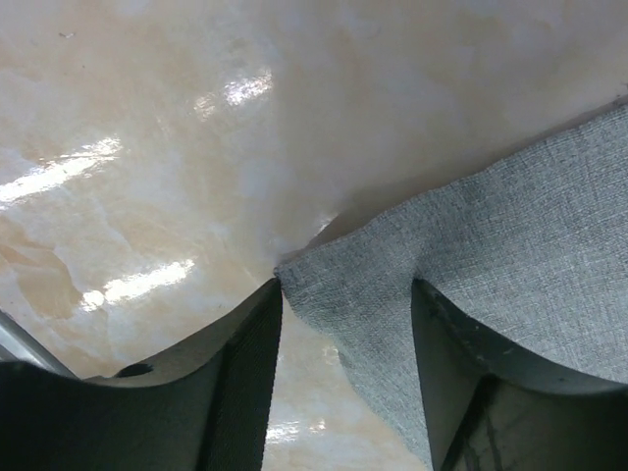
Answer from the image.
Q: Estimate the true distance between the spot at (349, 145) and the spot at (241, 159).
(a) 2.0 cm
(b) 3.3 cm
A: b
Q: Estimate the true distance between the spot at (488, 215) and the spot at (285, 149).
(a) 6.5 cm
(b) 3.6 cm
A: a
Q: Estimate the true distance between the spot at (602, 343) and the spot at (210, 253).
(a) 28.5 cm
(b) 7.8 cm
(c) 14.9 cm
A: c
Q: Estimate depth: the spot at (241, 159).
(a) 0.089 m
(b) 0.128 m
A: b
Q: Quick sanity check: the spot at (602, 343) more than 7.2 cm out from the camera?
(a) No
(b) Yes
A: b
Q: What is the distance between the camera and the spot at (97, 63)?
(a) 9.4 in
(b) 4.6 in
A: b
